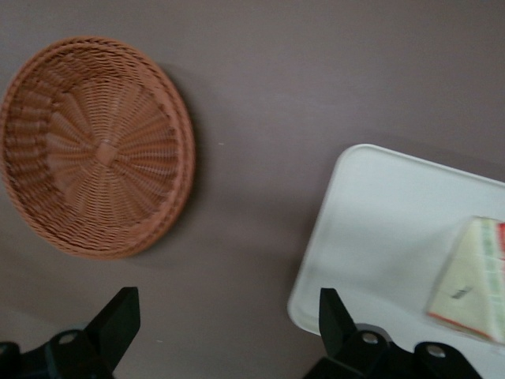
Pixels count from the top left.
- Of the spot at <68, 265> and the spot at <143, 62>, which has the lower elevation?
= spot at <68, 265>
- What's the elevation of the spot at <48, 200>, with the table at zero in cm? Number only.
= 2.7
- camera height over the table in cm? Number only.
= 41.2
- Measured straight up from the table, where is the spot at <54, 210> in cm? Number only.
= 2.9
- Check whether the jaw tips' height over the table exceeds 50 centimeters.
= No
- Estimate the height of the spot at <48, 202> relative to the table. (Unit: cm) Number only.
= 2.8
